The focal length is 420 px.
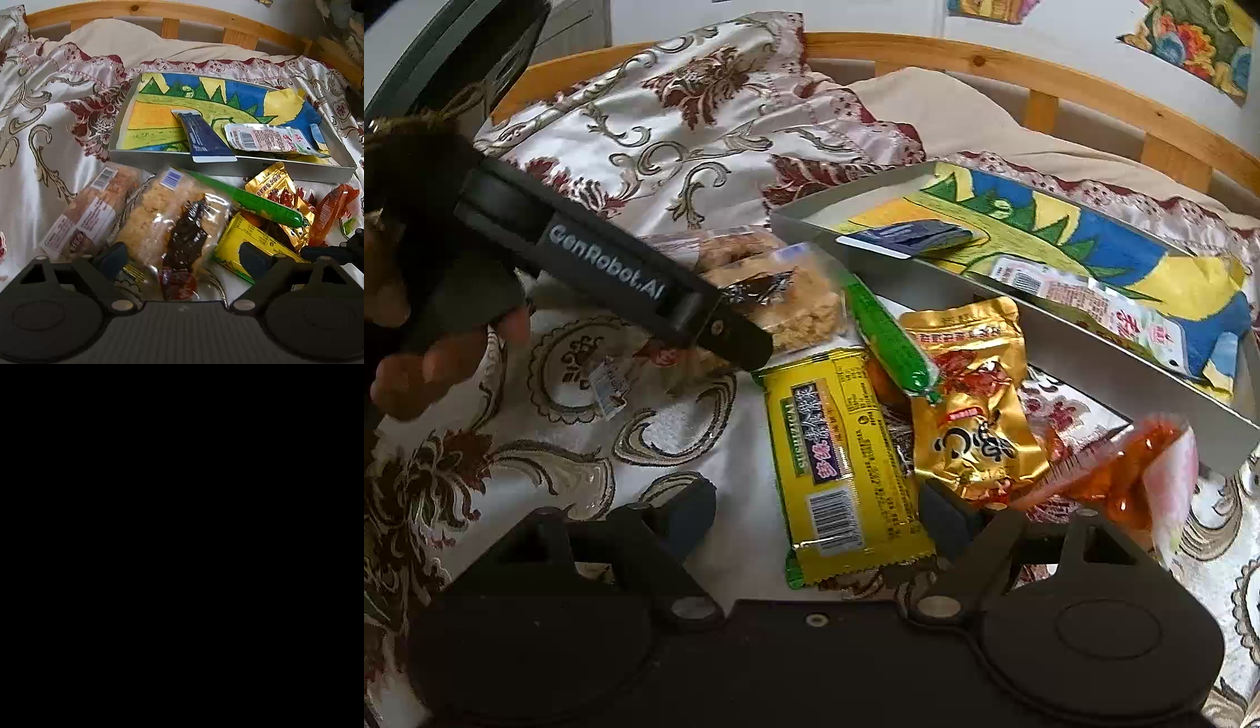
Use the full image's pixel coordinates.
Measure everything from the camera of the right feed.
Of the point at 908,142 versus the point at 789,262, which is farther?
the point at 908,142

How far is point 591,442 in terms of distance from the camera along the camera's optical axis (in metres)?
0.181

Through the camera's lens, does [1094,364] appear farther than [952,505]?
Yes

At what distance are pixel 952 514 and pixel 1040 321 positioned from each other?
12.2 centimetres

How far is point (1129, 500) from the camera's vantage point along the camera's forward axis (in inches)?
4.92

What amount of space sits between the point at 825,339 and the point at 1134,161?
21.46 inches

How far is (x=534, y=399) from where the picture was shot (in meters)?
0.184

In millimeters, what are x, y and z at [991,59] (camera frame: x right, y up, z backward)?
(260, 488, -442)

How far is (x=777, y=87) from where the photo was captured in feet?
1.597

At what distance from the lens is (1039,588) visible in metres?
0.055

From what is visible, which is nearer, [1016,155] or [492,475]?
[492,475]

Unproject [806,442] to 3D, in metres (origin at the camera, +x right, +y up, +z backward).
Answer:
(-0.005, -0.024, -0.179)

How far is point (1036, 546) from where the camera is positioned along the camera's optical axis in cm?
7.9

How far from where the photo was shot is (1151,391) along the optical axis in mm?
152

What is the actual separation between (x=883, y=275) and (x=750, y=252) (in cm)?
8.9

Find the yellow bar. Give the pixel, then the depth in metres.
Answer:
(840,449), 0.175 metres

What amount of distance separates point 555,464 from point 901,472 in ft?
0.520

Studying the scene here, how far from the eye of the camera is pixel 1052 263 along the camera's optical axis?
0.295m
